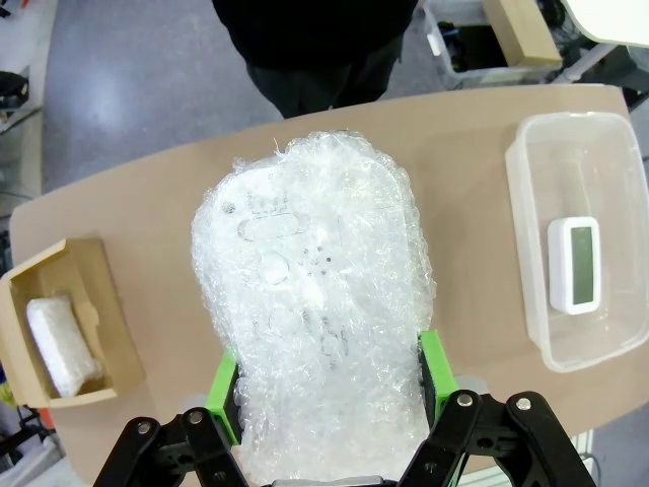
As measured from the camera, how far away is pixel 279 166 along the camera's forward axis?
0.12 m

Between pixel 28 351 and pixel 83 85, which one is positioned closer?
pixel 28 351

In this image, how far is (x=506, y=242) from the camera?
0.49 m

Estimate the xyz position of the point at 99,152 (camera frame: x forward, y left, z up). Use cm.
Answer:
(147.3, 108.0, 45.9)

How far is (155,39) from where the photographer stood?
145.8cm

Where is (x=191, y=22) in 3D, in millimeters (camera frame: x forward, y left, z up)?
(1449, 656, 1086)

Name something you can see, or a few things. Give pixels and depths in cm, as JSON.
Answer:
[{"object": "brown cardboard box", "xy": [100, 305], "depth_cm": 48.1}]

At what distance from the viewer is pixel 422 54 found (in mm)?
1369

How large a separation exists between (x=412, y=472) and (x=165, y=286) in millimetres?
523

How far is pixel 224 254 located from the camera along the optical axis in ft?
0.39

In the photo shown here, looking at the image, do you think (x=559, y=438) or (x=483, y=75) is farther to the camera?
(x=483, y=75)

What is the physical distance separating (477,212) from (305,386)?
0.44m

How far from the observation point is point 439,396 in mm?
103

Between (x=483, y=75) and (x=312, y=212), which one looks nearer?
(x=312, y=212)

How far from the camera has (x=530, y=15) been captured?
1100 millimetres

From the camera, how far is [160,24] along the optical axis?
1458mm

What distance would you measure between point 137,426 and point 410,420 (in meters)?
0.10

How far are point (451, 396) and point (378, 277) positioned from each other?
0.04 m
